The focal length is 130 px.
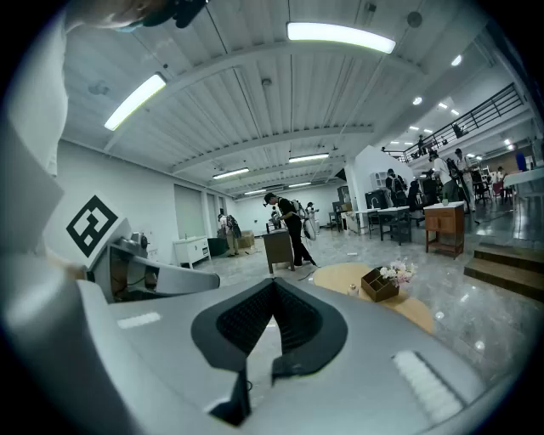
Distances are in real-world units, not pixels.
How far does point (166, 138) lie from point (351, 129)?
153.68 inches

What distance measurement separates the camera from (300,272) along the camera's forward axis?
206.2cm

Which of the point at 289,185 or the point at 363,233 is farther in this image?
the point at 289,185

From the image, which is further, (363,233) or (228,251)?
(228,251)

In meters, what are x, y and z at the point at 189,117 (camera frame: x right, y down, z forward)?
(-1.382, -1.603, 1.561)

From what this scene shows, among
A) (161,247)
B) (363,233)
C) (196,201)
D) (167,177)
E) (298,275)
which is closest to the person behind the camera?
(298,275)

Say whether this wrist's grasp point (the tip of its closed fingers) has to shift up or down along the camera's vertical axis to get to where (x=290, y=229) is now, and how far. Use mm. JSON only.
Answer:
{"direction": "down", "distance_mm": 196}

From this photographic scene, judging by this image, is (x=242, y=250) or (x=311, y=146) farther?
(x=242, y=250)

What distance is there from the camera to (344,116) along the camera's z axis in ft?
6.78

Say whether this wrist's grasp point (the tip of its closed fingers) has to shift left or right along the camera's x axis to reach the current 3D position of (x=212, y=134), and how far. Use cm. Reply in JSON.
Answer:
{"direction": "left", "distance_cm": 121.9}

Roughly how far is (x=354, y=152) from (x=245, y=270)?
462.0 centimetres

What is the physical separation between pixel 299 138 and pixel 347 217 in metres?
3.03

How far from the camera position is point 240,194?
5202 mm

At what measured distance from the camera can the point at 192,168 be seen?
128.60 inches

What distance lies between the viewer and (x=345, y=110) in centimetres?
189.1

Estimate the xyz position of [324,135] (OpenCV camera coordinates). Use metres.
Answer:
(1.116, -1.779, 2.465)

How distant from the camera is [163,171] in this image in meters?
2.58

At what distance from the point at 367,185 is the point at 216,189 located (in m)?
5.88

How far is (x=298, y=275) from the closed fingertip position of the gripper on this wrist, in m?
2.10

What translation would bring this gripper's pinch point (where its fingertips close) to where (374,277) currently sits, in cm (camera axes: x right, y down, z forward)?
(66.8, 35.3, 56.2)

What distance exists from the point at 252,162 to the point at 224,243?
113.79 inches

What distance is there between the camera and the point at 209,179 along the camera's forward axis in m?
4.42

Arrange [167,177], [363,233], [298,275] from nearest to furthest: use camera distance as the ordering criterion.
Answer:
[298,275] → [167,177] → [363,233]

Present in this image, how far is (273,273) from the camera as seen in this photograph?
2.21 meters

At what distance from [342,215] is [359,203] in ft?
2.42

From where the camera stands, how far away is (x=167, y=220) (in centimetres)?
284.5

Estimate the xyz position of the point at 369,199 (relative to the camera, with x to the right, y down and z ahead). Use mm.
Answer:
(2972, -516, 3447)
